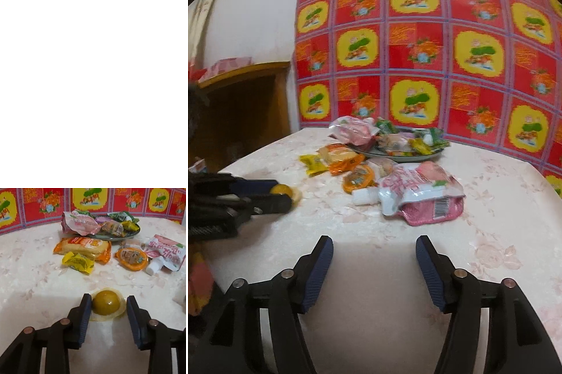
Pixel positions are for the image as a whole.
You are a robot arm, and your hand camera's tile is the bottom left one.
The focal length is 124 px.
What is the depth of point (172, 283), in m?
0.162
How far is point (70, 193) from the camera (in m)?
0.318
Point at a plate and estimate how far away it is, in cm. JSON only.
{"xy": [133, 233], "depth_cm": 25.9}
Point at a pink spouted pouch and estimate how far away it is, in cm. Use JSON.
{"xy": [166, 253], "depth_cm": 17.6}
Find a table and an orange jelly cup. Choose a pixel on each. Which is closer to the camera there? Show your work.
Table: at (11, 282), depth: about 13.8 cm
Orange jelly cup: at (132, 258), depth: about 17.8 cm
Comparison: 13.8 < 17.8
Answer: table
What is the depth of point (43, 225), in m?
0.319
